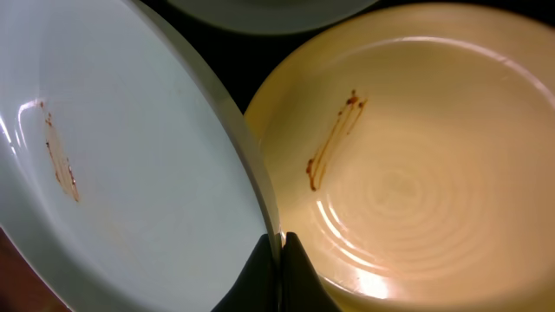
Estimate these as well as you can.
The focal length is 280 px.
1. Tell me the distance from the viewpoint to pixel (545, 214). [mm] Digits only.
133
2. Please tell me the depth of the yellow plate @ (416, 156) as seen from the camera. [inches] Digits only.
5.5
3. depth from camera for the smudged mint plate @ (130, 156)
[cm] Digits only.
12.1
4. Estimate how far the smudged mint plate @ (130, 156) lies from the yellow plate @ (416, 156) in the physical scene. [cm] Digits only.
13.5
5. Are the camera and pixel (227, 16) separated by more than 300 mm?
No
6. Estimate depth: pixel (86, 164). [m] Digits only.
0.133
